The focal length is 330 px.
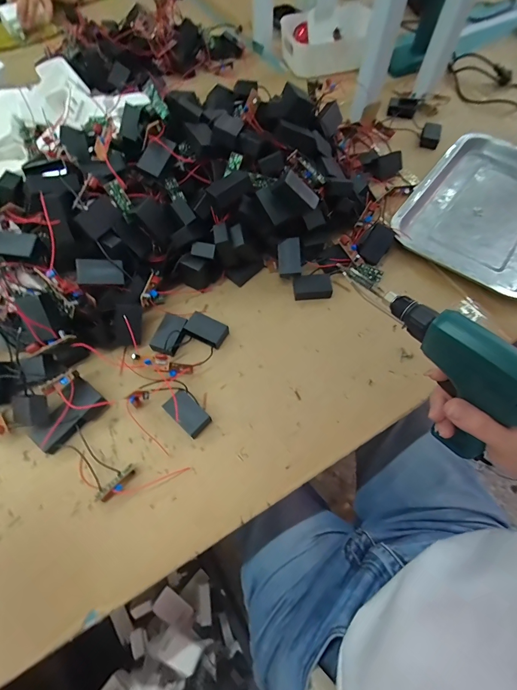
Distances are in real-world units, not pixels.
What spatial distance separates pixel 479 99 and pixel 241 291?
2.150ft

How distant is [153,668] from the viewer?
0.769 m

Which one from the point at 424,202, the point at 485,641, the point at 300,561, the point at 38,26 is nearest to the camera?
the point at 485,641

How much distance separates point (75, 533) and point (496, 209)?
0.688 metres

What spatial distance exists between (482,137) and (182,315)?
58.4 cm

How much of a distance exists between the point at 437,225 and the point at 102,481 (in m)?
0.550

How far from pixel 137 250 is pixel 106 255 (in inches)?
1.65

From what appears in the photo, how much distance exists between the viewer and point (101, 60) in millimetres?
640

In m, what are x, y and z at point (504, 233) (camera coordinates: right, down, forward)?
(0.355, -0.160, 0.483)

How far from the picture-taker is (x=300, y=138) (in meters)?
0.418

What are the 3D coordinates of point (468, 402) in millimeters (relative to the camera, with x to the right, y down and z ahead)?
(167, 46, 265)

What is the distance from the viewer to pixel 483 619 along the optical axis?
0.215m

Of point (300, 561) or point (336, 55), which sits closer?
point (300, 561)

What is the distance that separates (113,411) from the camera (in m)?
0.373

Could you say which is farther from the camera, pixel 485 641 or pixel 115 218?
pixel 115 218

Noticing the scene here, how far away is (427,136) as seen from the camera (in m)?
0.572

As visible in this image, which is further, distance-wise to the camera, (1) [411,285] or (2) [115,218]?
(1) [411,285]

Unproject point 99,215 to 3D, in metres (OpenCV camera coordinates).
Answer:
(-0.178, -0.145, 0.374)

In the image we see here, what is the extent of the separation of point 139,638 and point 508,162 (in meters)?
1.280

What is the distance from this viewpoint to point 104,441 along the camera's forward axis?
0.358 m

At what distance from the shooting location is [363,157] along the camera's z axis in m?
0.542

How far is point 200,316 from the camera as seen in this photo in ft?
1.345

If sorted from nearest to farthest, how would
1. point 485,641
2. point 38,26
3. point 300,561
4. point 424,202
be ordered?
point 485,641, point 300,561, point 424,202, point 38,26
